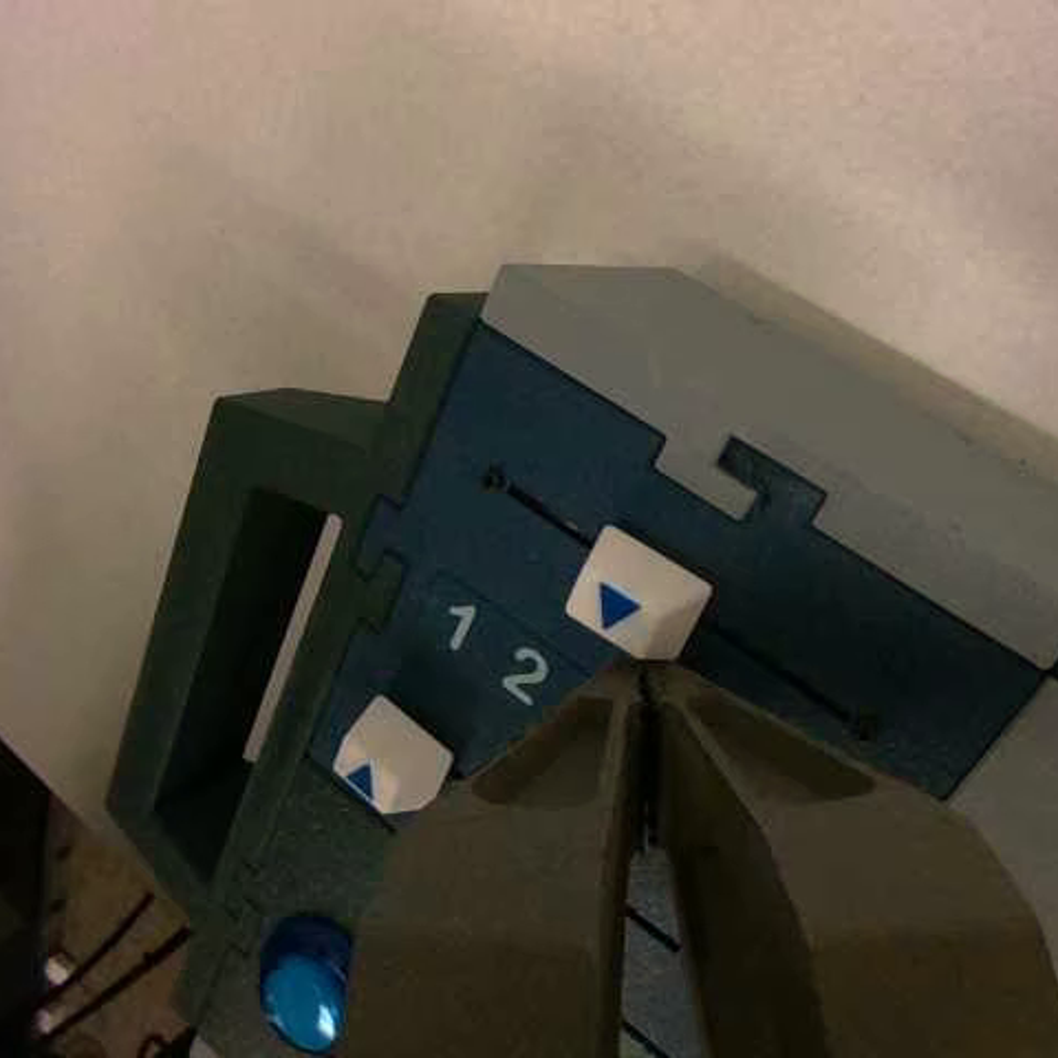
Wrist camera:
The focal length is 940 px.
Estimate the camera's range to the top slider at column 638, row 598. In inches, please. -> 5.6 in
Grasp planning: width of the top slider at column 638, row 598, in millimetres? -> 20 mm
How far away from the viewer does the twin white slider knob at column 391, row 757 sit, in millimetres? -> 173 mm
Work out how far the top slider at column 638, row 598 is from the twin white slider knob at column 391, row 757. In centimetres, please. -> 6.2 cm
